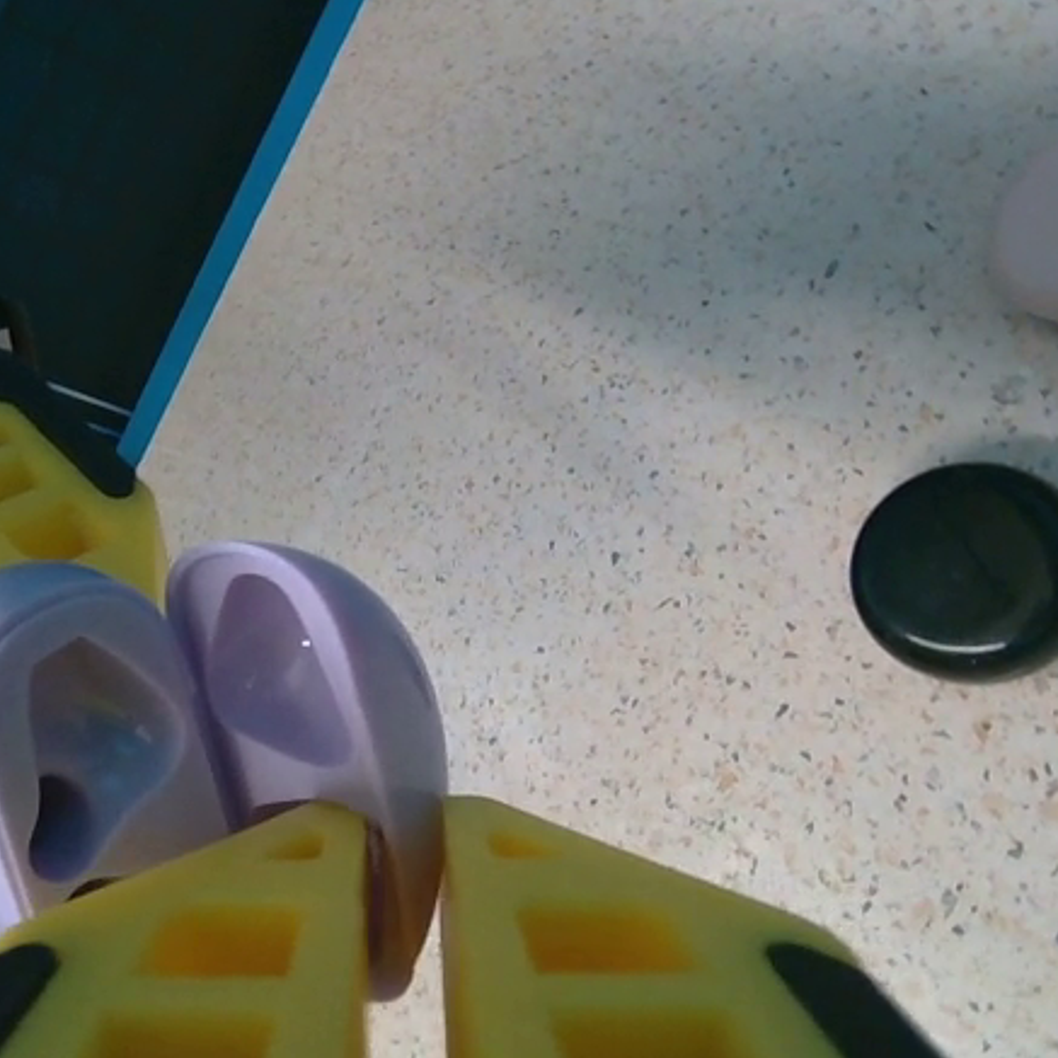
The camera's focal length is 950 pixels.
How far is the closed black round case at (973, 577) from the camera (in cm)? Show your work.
Actual size ≈ 4.7 cm
Edges: (973, 463), (973, 679)
Size in pixels = 679 − 463 = 216 px
Distance = focal length × actual size ÷ size in pixels = 950 × 4.7 ÷ 216 = 20.7 cm
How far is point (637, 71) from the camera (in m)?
0.36
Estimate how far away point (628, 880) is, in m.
0.07
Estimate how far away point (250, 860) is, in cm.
7.6
